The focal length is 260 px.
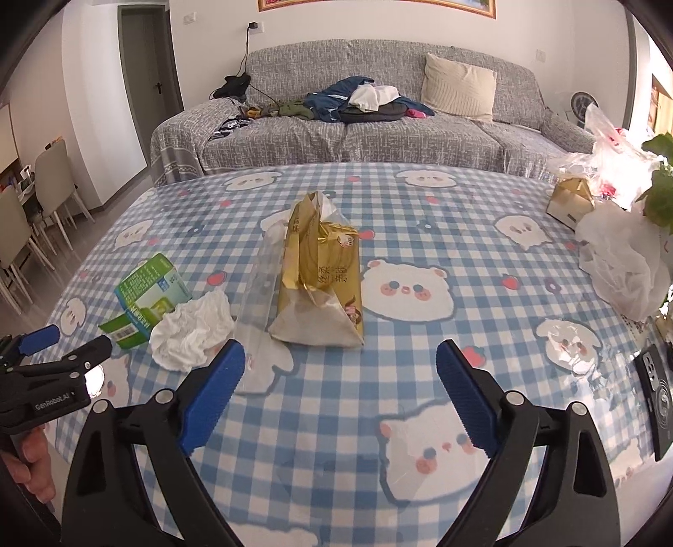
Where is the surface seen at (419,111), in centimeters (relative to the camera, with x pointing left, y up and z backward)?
(-37.2, 78.4, -103.9)

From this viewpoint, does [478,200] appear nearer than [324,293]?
No

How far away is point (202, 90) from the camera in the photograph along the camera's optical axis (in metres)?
1.33

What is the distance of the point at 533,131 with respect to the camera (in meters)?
1.14

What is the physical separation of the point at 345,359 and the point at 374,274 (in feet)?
0.34

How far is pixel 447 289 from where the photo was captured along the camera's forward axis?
256mm

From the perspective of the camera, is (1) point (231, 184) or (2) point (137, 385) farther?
(1) point (231, 184)

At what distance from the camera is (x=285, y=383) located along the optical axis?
0.639 ft

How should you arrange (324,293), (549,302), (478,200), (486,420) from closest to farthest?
(486,420), (324,293), (549,302), (478,200)

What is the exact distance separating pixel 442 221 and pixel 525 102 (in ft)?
5.41

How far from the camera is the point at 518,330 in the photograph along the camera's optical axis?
0.21m

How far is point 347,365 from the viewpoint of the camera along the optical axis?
0.673 feet

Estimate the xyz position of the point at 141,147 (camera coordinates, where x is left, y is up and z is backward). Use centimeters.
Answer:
(234.1, 147.1, -206.4)

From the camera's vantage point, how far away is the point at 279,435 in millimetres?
164

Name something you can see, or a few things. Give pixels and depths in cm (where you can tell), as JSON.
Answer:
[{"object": "gold pack", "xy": [320, 274]}, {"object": "grey sofa", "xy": [379, 126], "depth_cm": 88.5}, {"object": "small gold box", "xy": [570, 202]}, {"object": "white plastic bag", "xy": [623, 269]}, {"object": "tissue", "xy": [192, 333], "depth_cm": 18.5}, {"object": "dark phone", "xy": [661, 400]}]

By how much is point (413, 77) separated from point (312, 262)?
151.2cm

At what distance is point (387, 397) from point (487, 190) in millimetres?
413

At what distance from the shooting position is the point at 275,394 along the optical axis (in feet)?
0.62
